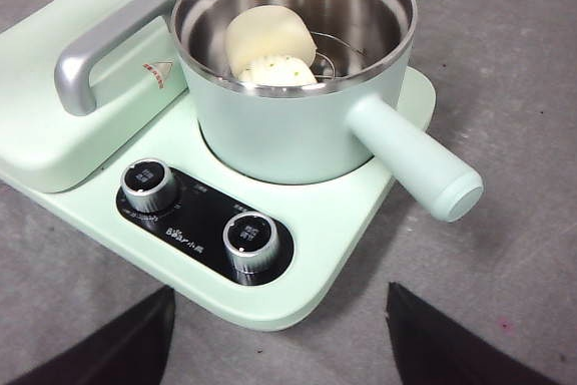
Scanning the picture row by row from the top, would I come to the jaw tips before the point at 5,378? Yes.
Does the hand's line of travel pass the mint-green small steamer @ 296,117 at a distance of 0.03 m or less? Yes.
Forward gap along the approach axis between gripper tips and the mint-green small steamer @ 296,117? 15.6 cm.
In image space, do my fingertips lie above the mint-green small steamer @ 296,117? No.
